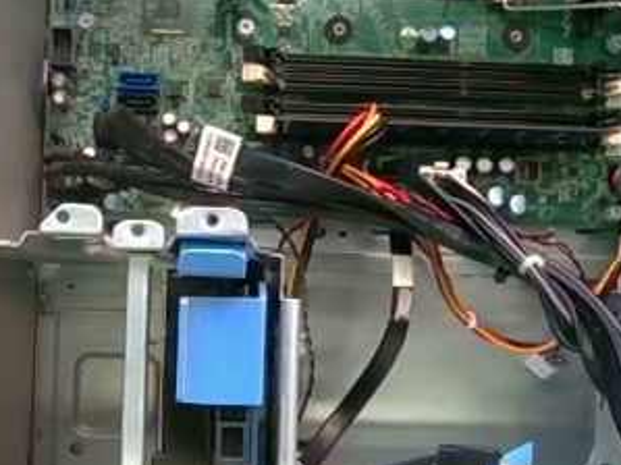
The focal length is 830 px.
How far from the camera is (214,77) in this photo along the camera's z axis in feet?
1.13

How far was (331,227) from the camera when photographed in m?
0.35

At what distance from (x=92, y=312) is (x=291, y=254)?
10.2 centimetres

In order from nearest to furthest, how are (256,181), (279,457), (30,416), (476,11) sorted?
1. (279,457)
2. (256,181)
3. (30,416)
4. (476,11)

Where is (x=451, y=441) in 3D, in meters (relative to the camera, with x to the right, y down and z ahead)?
(0.061, 0.091, 0.358)

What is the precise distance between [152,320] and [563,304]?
0.14 metres

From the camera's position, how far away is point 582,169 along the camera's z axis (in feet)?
1.16

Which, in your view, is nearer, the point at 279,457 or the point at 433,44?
the point at 279,457

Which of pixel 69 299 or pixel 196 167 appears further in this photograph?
pixel 69 299

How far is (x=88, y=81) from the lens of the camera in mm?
339

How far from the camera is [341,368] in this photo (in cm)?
35.4

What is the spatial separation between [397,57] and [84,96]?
13.1 cm

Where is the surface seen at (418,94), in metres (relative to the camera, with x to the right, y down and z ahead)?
(0.044, -0.056, 0.342)

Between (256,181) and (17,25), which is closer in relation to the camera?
(256,181)

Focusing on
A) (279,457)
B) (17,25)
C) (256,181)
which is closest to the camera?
(279,457)

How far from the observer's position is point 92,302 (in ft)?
1.14

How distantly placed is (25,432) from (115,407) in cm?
3.8

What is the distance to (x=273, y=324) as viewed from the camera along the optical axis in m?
0.21

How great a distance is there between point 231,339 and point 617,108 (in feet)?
0.70

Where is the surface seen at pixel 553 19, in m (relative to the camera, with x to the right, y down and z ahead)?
(0.102, -0.090, 0.356)

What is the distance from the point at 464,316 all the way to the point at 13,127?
189 mm

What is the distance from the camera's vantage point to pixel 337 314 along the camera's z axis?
1.169 feet

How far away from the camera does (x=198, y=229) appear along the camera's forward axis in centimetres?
19.8
